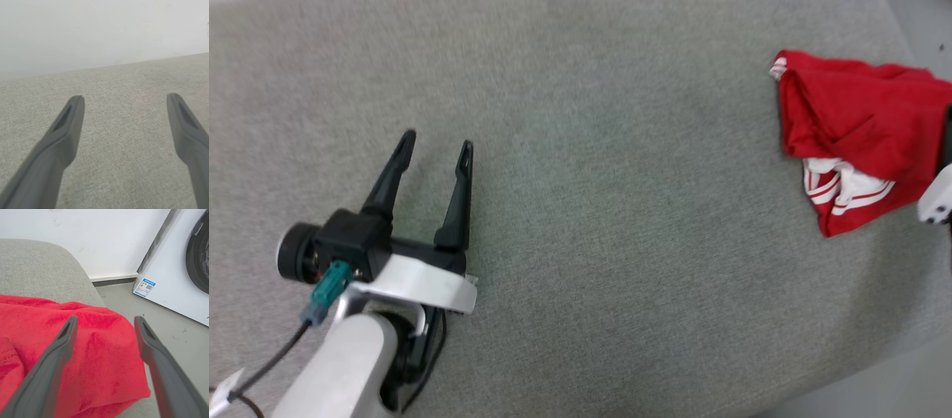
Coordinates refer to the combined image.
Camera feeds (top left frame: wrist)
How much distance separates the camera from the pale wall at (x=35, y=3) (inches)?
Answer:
Approximately 16 in.
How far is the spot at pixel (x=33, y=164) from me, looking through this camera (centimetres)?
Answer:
Somewhere near 7 cm.
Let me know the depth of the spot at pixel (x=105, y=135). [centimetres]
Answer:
About 22 cm.
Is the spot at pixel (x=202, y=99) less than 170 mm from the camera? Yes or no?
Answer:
No
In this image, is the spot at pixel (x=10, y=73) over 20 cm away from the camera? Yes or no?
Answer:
Yes
